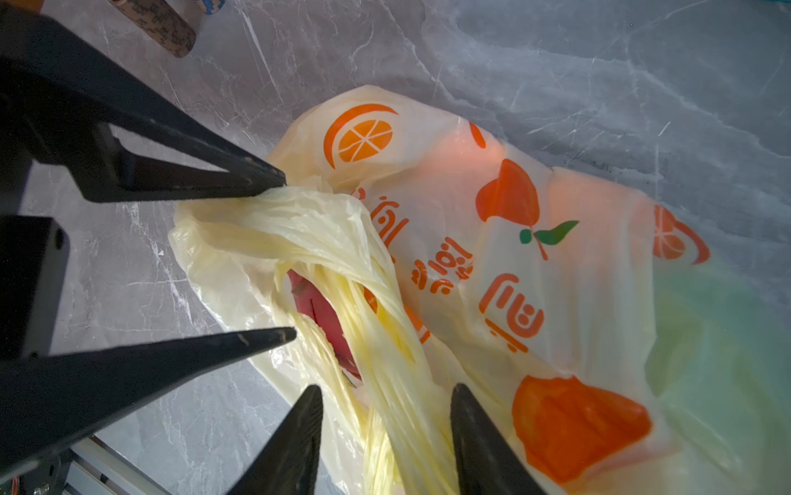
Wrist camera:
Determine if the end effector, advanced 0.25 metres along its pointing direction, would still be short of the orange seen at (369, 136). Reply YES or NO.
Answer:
NO.
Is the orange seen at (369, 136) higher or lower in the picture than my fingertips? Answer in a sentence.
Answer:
In the picture, the orange seen at (369, 136) appears higher than the fingertips.
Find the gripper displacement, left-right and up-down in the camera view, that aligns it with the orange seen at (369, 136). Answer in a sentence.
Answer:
Lining the jaws up with the orange seen at (369, 136) requires a translation of 0.008 metres left and 0.064 metres up.
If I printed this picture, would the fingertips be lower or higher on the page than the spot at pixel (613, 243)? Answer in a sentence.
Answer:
The fingertips are lower in the picture.
